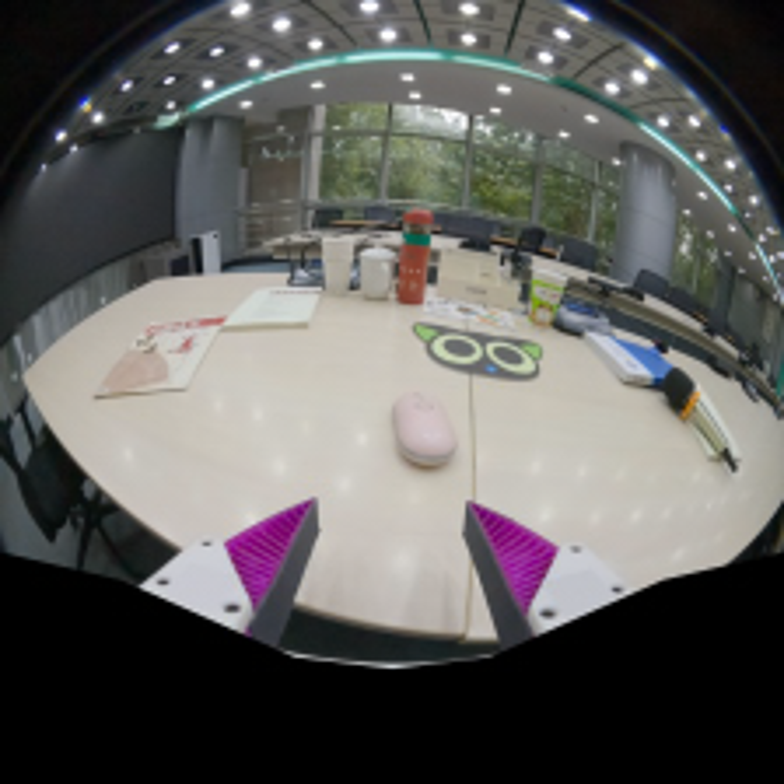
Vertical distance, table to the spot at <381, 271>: 7.4 centimeters
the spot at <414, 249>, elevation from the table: 12.9 centimeters
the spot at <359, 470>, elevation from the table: 0.0 centimeters
